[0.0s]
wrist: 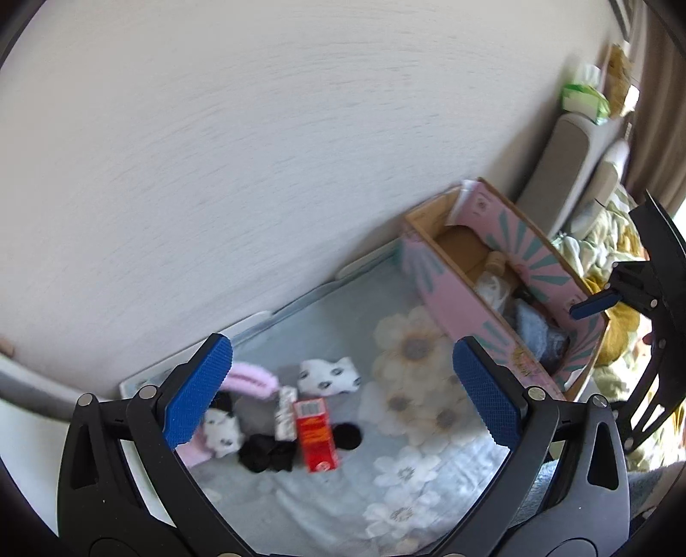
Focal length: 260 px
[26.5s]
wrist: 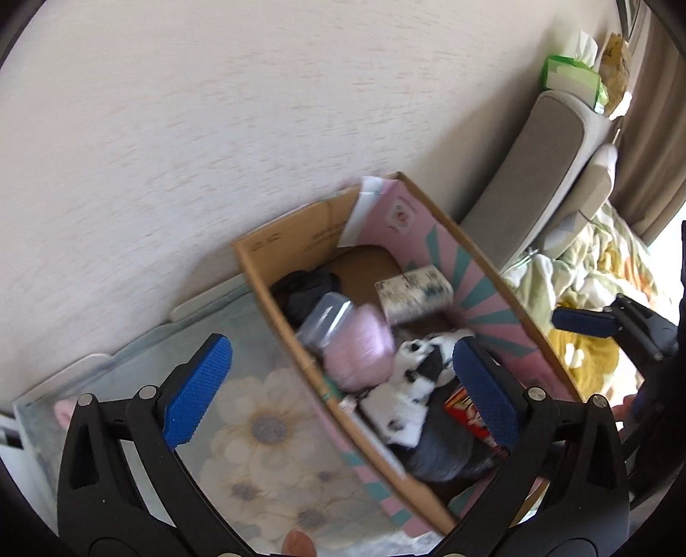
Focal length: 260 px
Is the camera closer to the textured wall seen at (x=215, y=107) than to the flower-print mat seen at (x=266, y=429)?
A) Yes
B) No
A
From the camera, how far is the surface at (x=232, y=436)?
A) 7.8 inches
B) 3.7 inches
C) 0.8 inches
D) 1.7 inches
A
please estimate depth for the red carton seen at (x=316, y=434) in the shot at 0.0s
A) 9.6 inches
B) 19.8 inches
A
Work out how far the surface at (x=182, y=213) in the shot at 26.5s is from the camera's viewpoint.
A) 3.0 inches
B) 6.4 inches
B
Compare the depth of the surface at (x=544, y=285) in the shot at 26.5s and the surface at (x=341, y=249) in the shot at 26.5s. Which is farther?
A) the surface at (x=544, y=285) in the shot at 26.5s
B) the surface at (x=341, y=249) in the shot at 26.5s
A
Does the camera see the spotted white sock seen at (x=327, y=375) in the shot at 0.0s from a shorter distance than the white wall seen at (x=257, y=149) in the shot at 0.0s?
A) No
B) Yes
A
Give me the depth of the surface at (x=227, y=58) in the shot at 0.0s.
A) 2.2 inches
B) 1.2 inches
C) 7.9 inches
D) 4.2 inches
D
